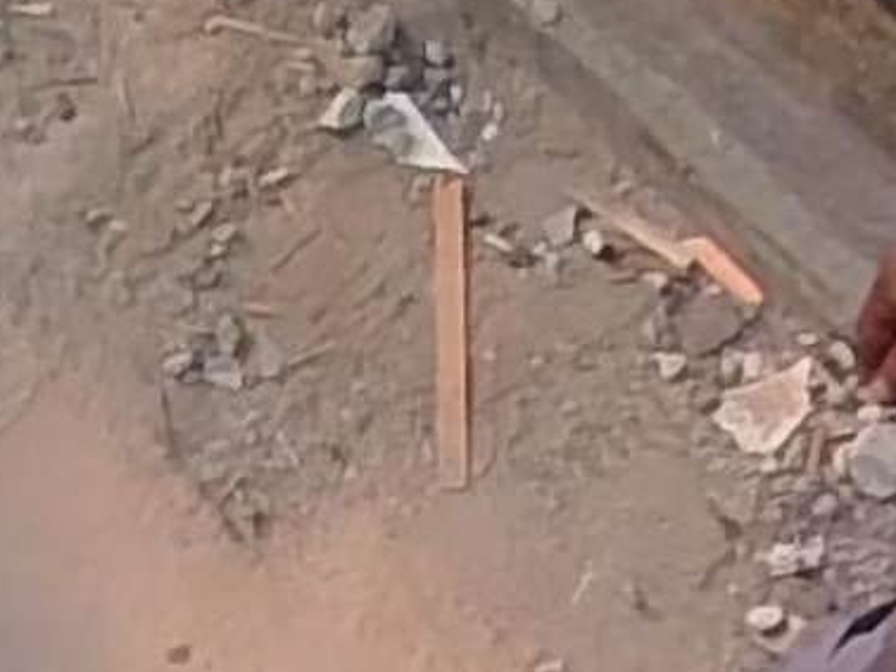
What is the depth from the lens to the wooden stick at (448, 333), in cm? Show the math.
Edges: (448, 176), (452, 489)
Actual size across the line of sight: about 29.7 cm
Size in the image = sqrt((452 - 448)^2 + (489 - 176)^2) = 313 px
Focal length: about 1710 px
Distance from the camera = focal length * actual size / size in the image = 1710 * 29.7 / 313 = 162.3 cm
